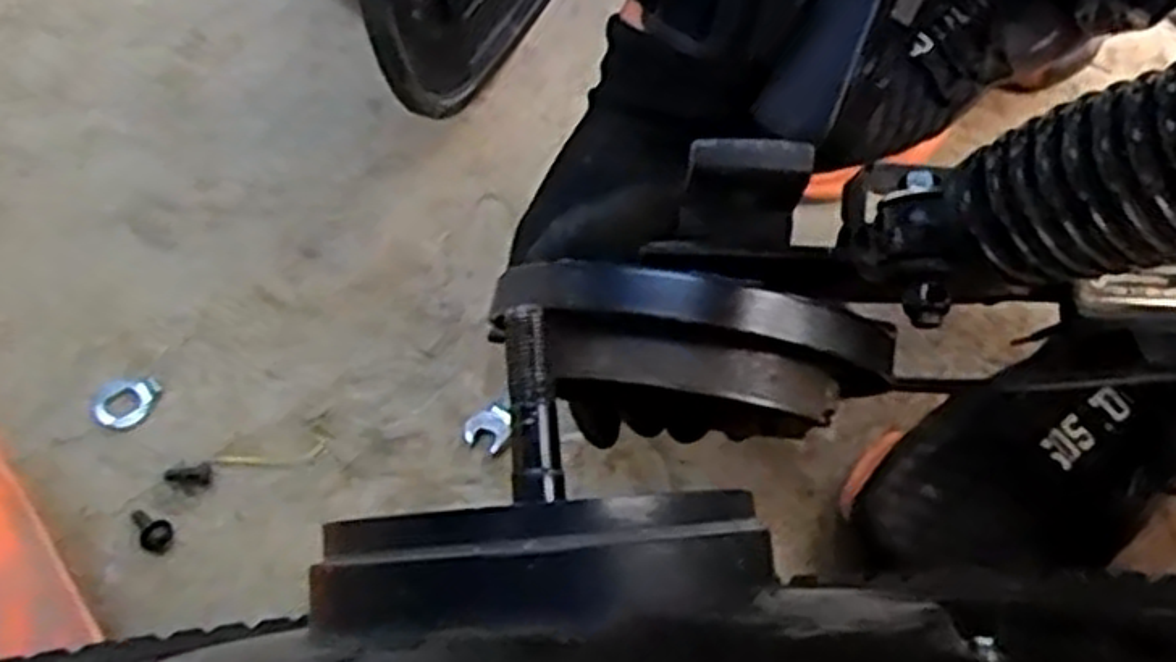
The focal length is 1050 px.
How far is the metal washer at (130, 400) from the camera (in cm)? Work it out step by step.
Endpoints: (92, 400), (159, 400)
Physical size ≈ 3.2 cm
Apparent size = 159 - 92 = 67 px
Distance from the camera = focal length * physical size / apparent size = 1050 * 3.2 / 67 = 50.1 cm
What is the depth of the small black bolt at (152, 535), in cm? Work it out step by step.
Endpoints: (130, 517), (174, 534)
Physical size ≈ 2.1 cm
Apparent size = sqrt((174 - 130)^2 + (534 - 517)^2) = 47 px
Distance from the camera = focal length * physical size / apparent size = 1050 * 2.1 / 47 = 46.9 cm
